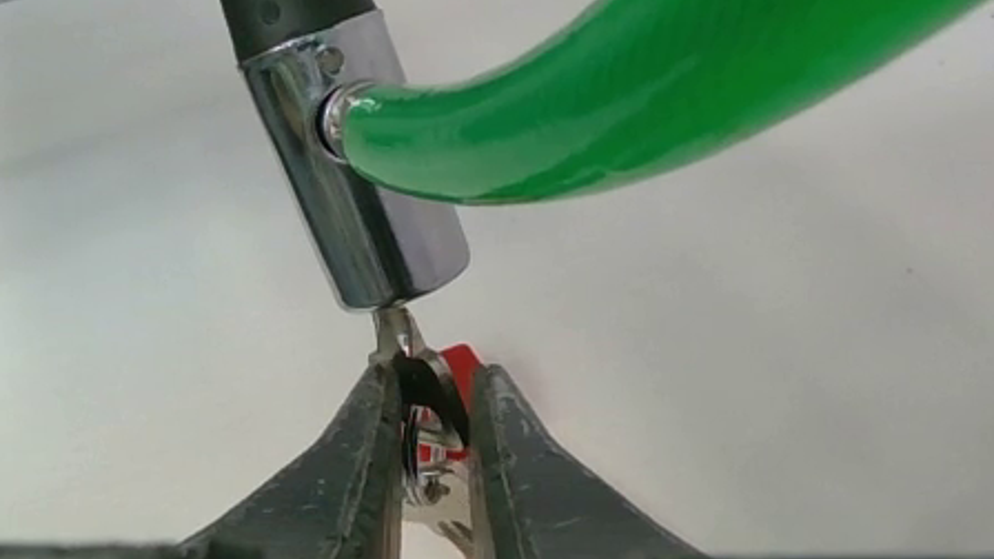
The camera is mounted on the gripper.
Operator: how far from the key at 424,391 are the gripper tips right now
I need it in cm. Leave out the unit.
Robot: 0.7
